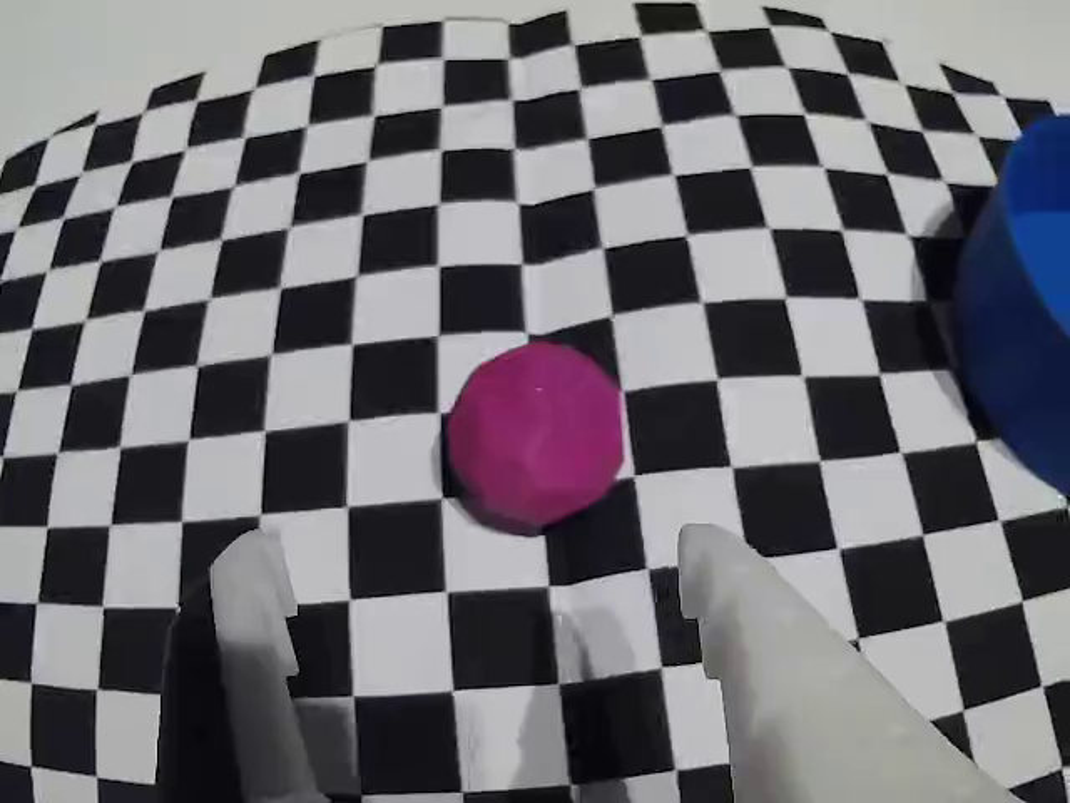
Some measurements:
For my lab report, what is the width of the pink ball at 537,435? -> About 3.5 cm, judging by the image.
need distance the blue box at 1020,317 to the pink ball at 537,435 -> Around 10.4 cm, point to point.
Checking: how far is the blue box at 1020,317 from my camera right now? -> Its depth is about 17.5 cm.
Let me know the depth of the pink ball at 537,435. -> Estimated at 16.0 cm.
